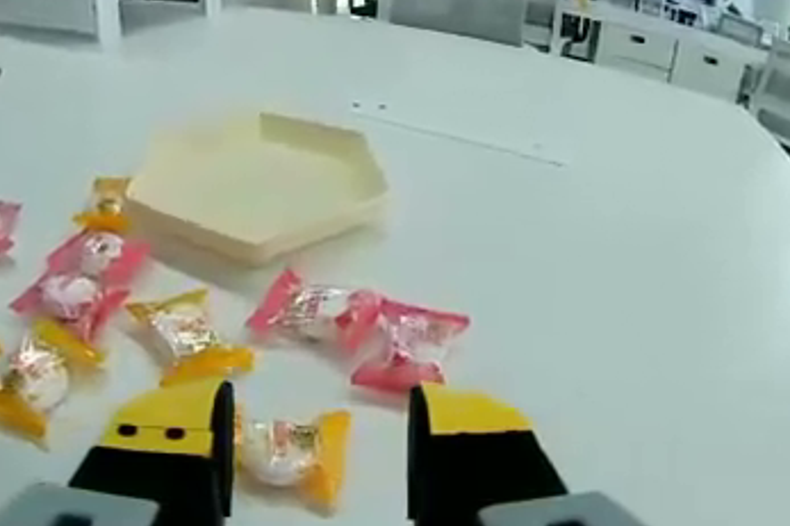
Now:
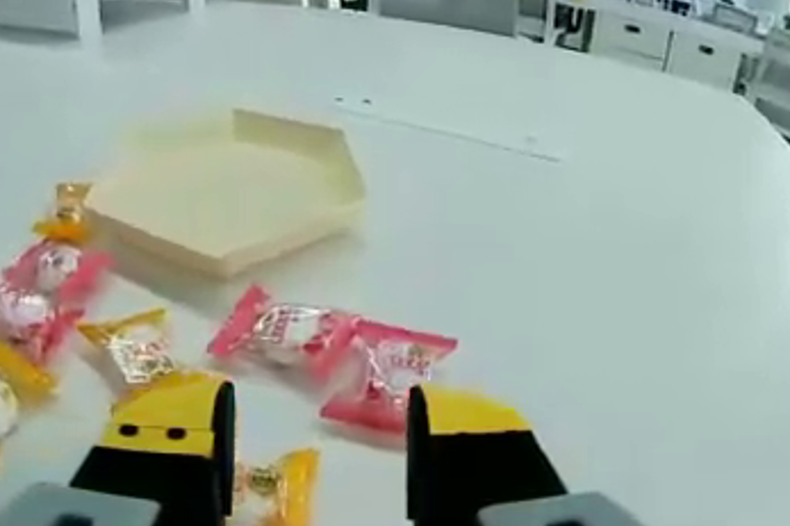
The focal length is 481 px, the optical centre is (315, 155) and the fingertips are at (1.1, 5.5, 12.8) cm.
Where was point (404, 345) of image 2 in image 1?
[423, 321]
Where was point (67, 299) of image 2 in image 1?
[112, 281]
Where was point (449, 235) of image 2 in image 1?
[462, 229]
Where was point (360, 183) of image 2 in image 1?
[382, 181]
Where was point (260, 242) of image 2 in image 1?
[292, 231]
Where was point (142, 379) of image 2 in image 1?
[189, 350]
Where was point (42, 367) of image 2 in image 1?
[90, 343]
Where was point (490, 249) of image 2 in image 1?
[499, 242]
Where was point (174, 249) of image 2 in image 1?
[213, 237]
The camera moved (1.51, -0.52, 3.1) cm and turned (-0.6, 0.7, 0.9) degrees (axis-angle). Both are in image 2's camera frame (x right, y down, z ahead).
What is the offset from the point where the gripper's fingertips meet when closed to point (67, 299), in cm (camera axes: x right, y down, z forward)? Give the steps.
Same point in image 1: (112, 281)
Lens distortion: too large to triangulate
Depth by eye ≈ 24.2 cm
Right of the camera ≈ -14.3 cm
Down from the camera ≈ 8.4 cm
From the fingertips = (right, down, depth) - fingertips = (-14.3, 8.4, 24.2) - (1.1, 5.5, 12.8) = (-15.4, 2.9, 11.4) cm
Between the fingers? no
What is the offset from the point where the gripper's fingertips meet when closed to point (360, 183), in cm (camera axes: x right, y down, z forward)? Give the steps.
Same point in image 1: (382, 181)
Lens distortion: small
With the camera's turn undone = (382, 181) rotated by (0.6, -0.7, -0.9) degrees = (376, 175)
Shift in x = 376 - 360 = 16 px
Pixels from centre = 376 - 315 = 61 px
Depth = (focal length * move right - pixels from centre * move ahead) / shift = (481 * 1.51 - 61 * 3.1) / 16 = (726.31 - 189.1) / 16 = 537.21 / 16 = 33.6 cm
Right of the camera = (x - centre x) * depth / focal length = (360 - 315) * 33.6 / 481 = 3.1 cm
Down from the camera = (y - centre y) * depth / focal length = (183 - 155) * 33.6 / 481 = 2.0 cm
From the fingertips = (right, down, depth) - fingertips = (3.1, 2.0, 33.6) - (1.1, 5.5, 12.8) = (2.0, -3.5, 20.8) cm
Between the fingers? no
